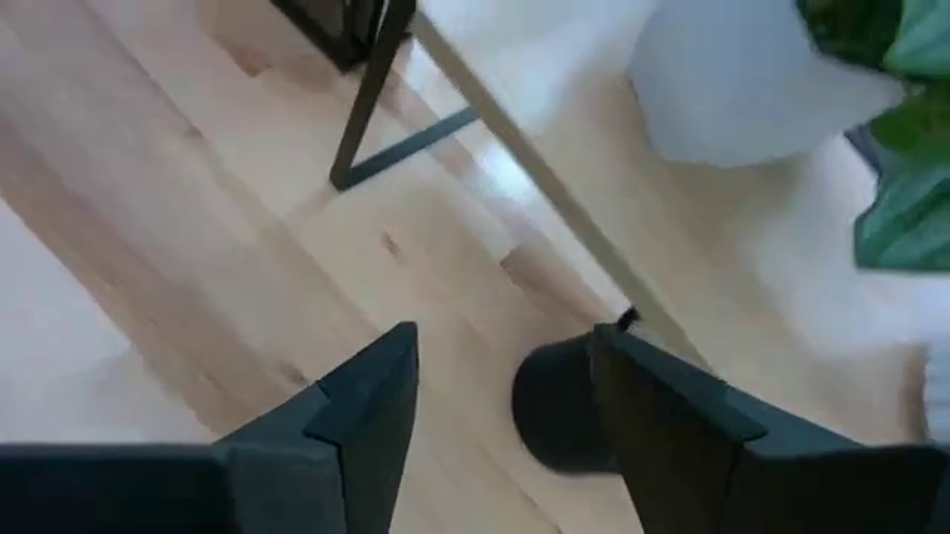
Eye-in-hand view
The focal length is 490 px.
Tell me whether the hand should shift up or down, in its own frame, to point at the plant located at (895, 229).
Up
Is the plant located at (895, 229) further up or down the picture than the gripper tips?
Up
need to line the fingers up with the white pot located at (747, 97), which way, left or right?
Right
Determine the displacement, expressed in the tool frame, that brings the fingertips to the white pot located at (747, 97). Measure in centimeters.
Right by 8.6 centimeters; up by 5.2 centimeters; forward by 8.4 centimeters
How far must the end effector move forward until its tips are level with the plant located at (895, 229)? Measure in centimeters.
Around 1.8 centimeters
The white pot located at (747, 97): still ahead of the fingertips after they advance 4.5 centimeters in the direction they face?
Yes
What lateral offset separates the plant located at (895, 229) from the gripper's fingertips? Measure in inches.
Right by 3.7 inches
